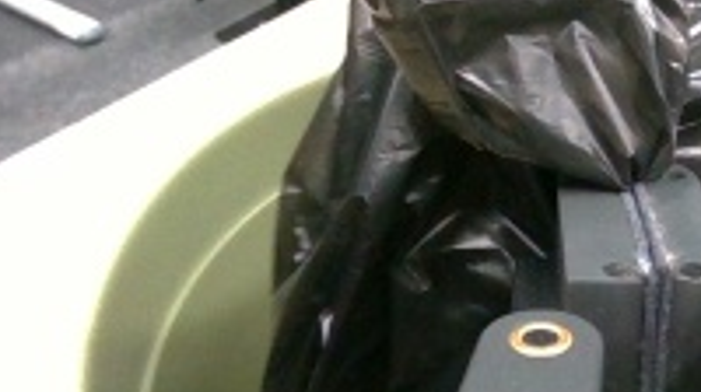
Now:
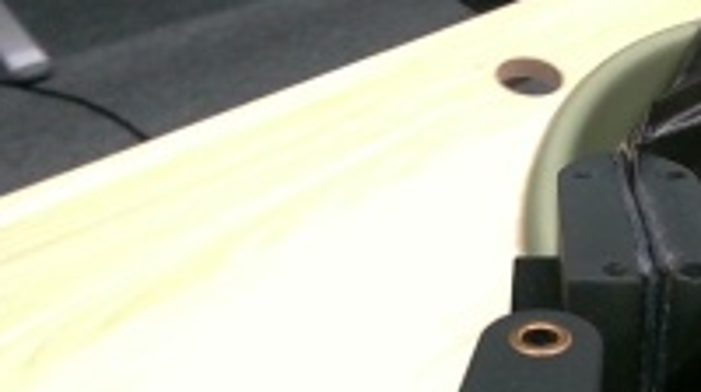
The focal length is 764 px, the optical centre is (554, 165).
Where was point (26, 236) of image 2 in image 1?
out of view
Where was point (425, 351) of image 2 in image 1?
out of view
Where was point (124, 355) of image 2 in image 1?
out of view
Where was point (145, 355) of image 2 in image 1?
out of view
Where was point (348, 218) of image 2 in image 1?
[34, 334]
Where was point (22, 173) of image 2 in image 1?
out of view
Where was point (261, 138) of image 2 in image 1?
out of view
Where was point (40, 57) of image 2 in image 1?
out of view
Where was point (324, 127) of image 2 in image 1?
out of view
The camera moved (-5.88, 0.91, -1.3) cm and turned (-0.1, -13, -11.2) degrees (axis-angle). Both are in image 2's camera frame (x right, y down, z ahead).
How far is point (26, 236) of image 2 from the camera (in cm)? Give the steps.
In image 1: out of view, so can't triangulate
Estimated depth ~ 38.8 cm
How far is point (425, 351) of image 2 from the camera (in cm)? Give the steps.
In image 1: out of view, so can't triangulate
Estimated depth ~ 36.7 cm
